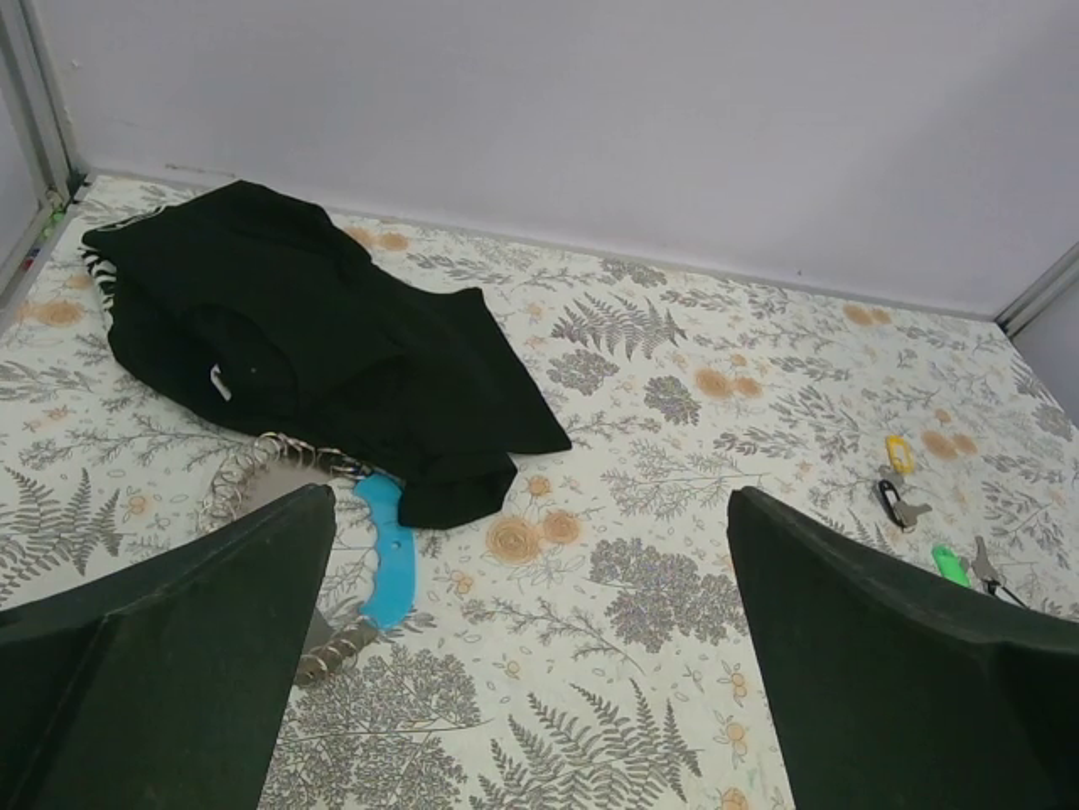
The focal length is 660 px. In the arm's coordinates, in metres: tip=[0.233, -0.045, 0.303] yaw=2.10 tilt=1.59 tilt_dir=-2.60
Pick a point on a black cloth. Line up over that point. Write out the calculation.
Black cloth: at (380, 370)
Spot straight below the gripper: (401, 782)
Error right in the picture ≈ -0.058 m
Error up in the picture ≈ 0.271 m
Picture right, in the arm's axes = (cos(yaw), sin(yaw)) = (cos(2.10), sin(2.10)) = (-0.505, 0.863)
Picture up, in the arm's axes = (-sin(yaw), cos(yaw)) = (-0.863, -0.505)
Move = error right × picture right + error up × picture up = -0.058 × (-0.505, 0.863) + 0.271 × (-0.863, -0.505) = (-0.205, -0.187) m
Goal = tip + move = (0.233, -0.045) + (-0.205, -0.187) = (0.028, -0.232) m
Distance to move = √((-0.205)² + (-0.187)²) = 0.277 m
Lined up before the move (within 0.02 m)? 0.277 ≥ 0.02, so no
